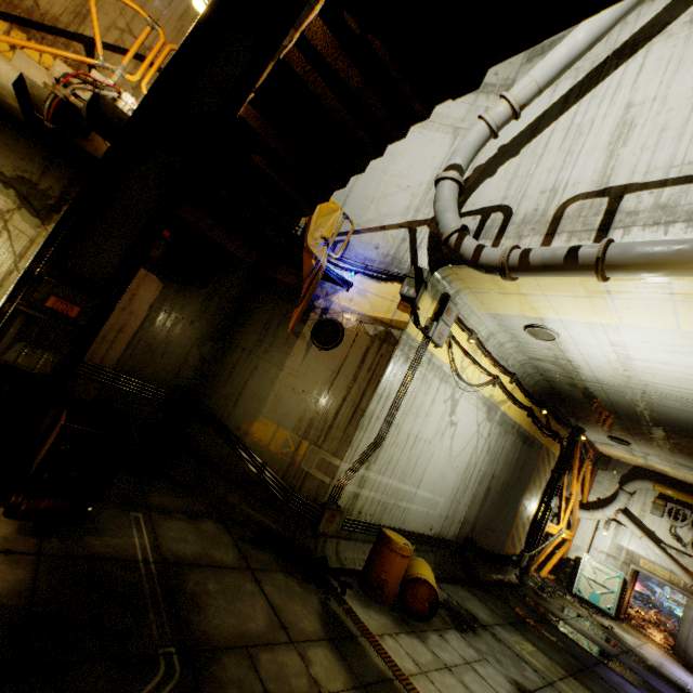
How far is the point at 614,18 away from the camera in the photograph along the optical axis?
21.0ft

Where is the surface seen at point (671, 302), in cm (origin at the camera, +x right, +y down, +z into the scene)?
(551, -74, 587)

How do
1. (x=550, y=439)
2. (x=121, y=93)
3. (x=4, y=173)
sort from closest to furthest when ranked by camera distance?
(x=121, y=93)
(x=4, y=173)
(x=550, y=439)

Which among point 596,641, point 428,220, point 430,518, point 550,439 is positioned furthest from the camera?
point 550,439

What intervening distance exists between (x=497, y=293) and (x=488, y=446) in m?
5.59

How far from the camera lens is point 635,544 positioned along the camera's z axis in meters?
16.6

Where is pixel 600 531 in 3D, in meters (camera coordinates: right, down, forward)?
(12.84, 9.33, 17.52)

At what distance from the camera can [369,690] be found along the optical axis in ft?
15.0

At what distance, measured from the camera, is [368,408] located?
25.8 ft

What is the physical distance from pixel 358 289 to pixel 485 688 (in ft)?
26.3

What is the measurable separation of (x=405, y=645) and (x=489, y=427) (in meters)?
6.90

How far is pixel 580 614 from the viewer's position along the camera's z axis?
45.5ft

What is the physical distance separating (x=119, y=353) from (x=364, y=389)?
5563mm

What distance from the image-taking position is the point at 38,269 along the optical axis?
8.23 feet

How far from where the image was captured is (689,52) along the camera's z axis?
6.22 m

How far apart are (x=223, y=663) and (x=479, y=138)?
9.81 m

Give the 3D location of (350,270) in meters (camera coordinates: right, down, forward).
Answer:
(0.10, -1.93, 8.78)

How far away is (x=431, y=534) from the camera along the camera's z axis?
401 inches

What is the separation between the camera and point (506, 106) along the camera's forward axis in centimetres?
721

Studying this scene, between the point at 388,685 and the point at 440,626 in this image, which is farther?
the point at 440,626

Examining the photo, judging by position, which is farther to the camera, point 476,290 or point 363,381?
point 476,290

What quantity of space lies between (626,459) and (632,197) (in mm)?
17481

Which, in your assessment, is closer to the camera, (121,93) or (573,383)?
(121,93)
